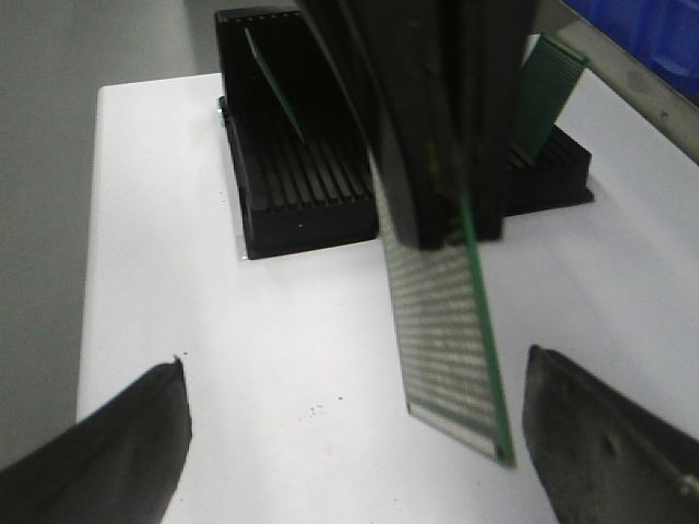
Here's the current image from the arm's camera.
Point (x=646, y=246) has a depth from the camera of 39 centimeters.
Of point (x=140, y=209) and point (x=480, y=88), the more distant from the viewpoint is point (x=140, y=209).
The depth of point (x=623, y=72) is 53 centimeters.
The camera sees point (x=157, y=360) at a depth of 32 centimeters.
Going straight from point (x=646, y=246) to point (x=480, y=88) covers 35 centimeters.
As the crow flies, point (x=140, y=209) to point (x=157, y=360) is 14 centimeters.
The camera is separated from point (x=399, y=377) by 31 centimeters.
In this image, the depth of point (x=531, y=299) is roughly 36 centimeters.
